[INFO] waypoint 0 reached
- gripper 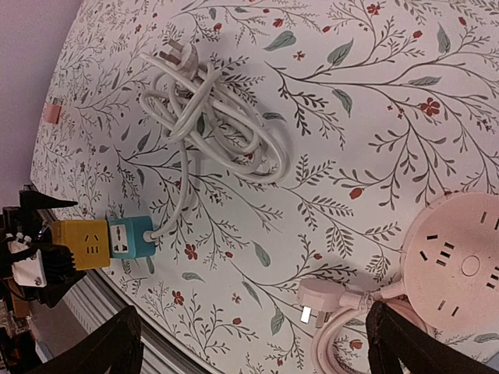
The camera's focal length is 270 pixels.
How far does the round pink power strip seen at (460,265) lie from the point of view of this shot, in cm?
13.4cm
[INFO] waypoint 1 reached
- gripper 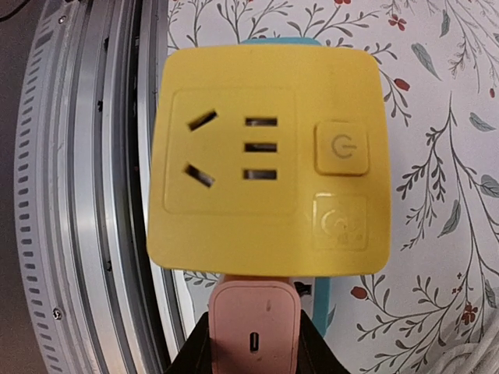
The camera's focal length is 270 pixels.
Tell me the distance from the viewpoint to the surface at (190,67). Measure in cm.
6.5cm
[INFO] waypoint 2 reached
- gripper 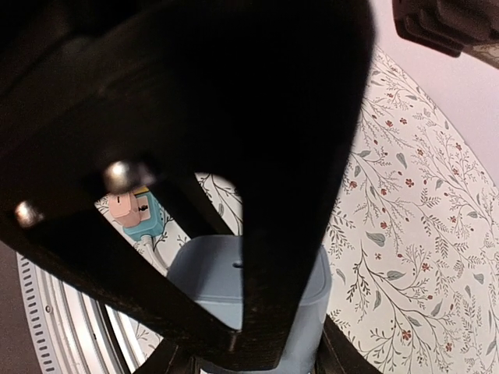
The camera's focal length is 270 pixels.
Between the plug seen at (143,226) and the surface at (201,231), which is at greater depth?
The plug seen at (143,226)
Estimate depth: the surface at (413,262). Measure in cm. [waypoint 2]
33.4cm
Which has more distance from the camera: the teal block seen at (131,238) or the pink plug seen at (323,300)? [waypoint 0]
The teal block
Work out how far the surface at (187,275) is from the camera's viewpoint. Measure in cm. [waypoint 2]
6.5cm
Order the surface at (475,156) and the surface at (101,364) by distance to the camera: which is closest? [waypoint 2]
The surface at (101,364)
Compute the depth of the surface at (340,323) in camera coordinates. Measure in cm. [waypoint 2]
29.7cm
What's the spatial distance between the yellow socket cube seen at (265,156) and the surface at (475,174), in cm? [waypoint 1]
16.3cm
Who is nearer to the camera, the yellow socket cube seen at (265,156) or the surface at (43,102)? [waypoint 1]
The yellow socket cube seen at (265,156)
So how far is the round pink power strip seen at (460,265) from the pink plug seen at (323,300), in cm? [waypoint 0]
10.0cm
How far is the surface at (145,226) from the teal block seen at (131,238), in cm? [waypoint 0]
2.3cm
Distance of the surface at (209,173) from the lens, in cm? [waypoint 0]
26.5cm
